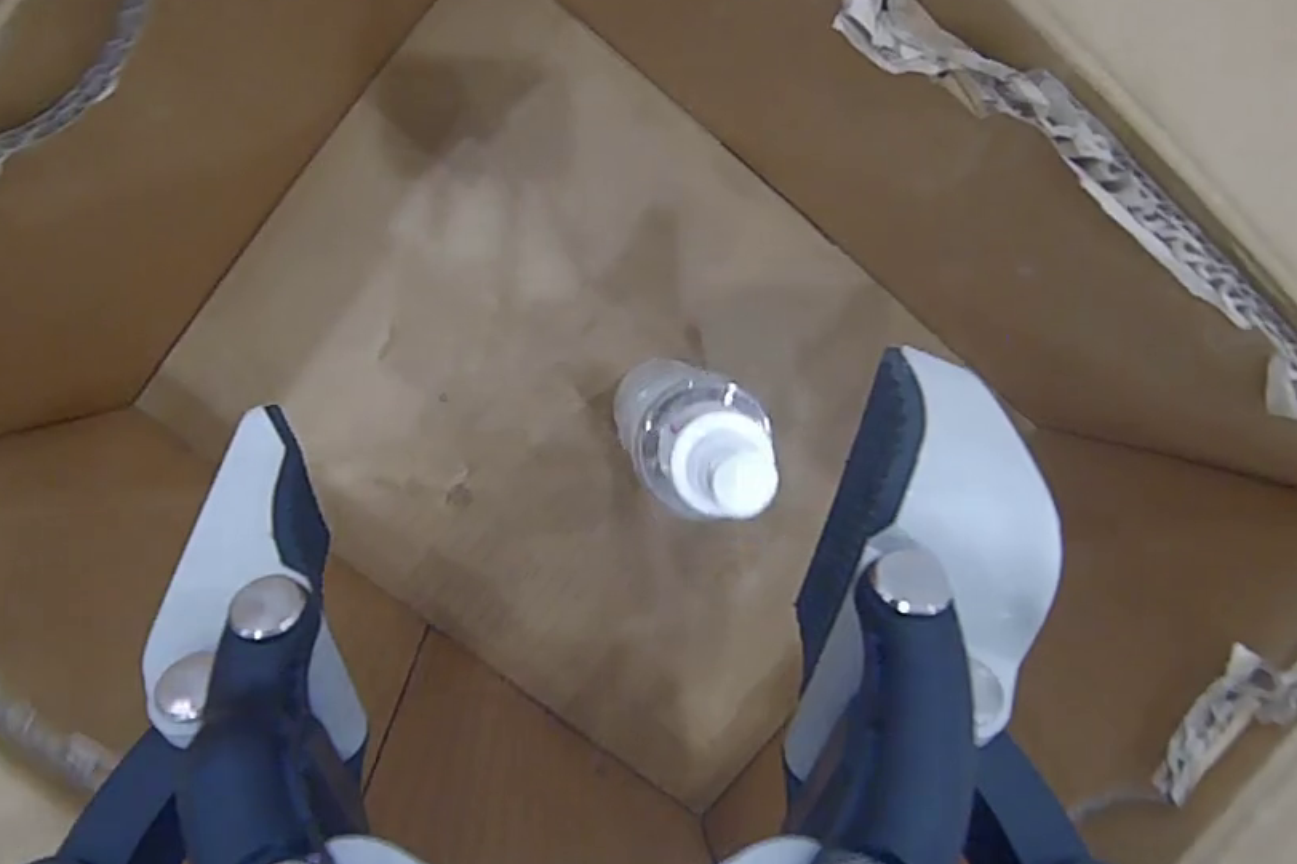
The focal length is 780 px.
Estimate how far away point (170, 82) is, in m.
0.18
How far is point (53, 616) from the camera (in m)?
0.19
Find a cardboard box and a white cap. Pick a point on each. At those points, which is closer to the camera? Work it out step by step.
Cardboard box: pixel (1246, 128), depth ≈ 15.0 cm
White cap: pixel (720, 463), depth ≈ 18.3 cm
Depths: 15.0 < 18.3
Answer: cardboard box
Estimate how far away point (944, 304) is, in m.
0.28
